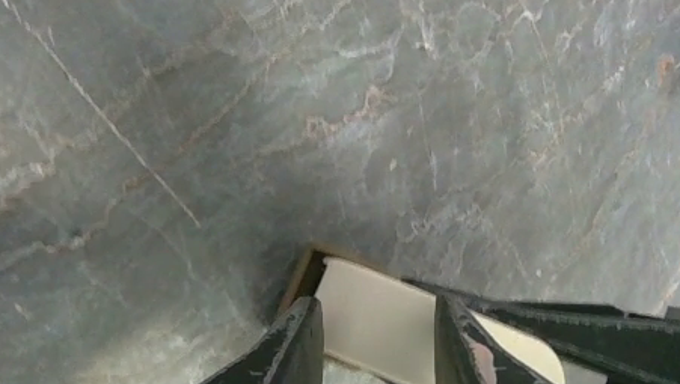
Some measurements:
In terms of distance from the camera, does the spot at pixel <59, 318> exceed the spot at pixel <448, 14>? no
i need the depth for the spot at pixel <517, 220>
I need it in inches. The spot at pixel <517, 220> appears at a camera distance of 10.0 inches.
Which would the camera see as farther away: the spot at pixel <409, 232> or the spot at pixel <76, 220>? Of the two, the spot at pixel <409, 232> and the spot at pixel <76, 220>, the farther is the spot at pixel <409, 232>.
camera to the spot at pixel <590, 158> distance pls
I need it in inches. The range from the camera to the spot at pixel <590, 158> is 11.4 inches.
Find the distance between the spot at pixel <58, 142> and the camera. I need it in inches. The spot at pixel <58, 142> lies at roughly 5.2 inches from the camera.
